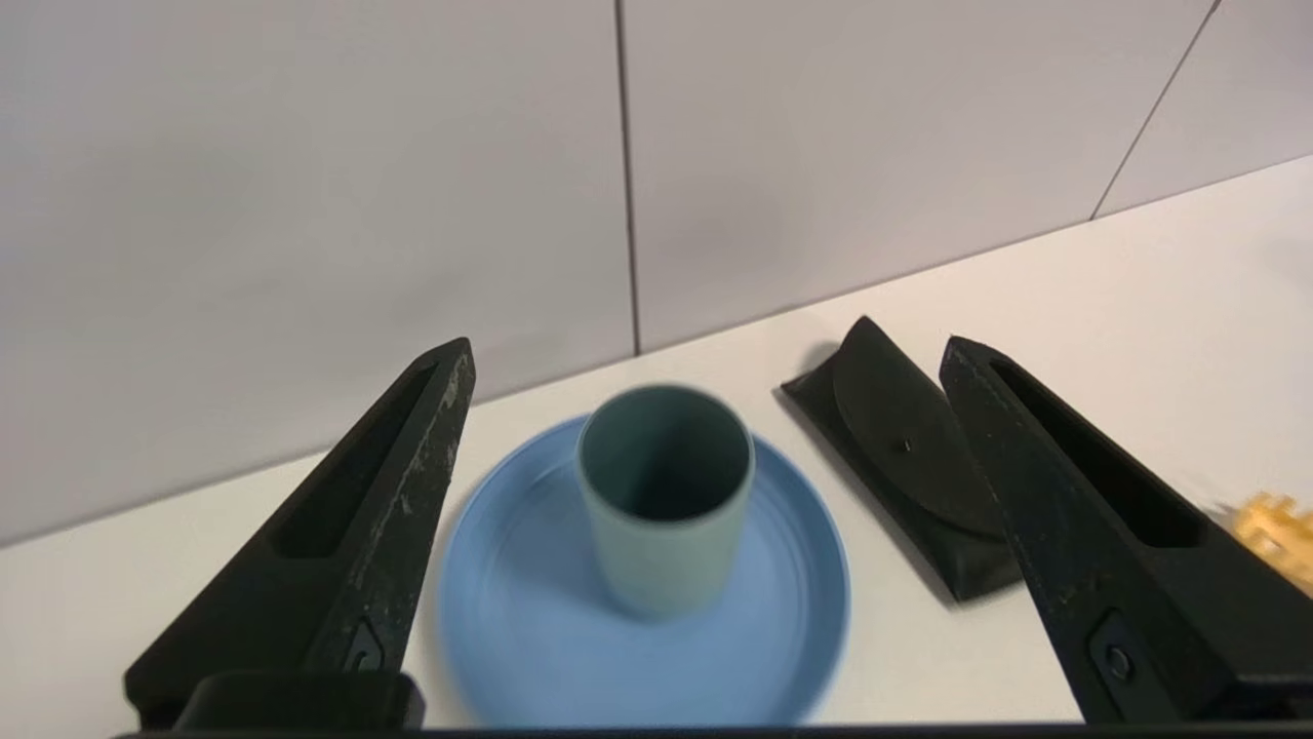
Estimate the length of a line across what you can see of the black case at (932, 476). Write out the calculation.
Actual size ≈ 15.7 cm
Edges: (832, 355), (1018, 580)
Size in pixels = √((1018 - 832)² + (580 - 355)²) = 292 px
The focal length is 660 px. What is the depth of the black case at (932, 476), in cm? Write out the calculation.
Distance = focal length × actual size / size in pixels = 660 × 15.7 / 292 = 35.5 cm
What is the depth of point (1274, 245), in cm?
51.4
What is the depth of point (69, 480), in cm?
36.4
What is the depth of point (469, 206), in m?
0.335
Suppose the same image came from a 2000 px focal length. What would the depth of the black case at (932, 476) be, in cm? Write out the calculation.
Distance = focal length × actual size / size in pixels = 2000 × 15.7 / 292 = 107.5 cm
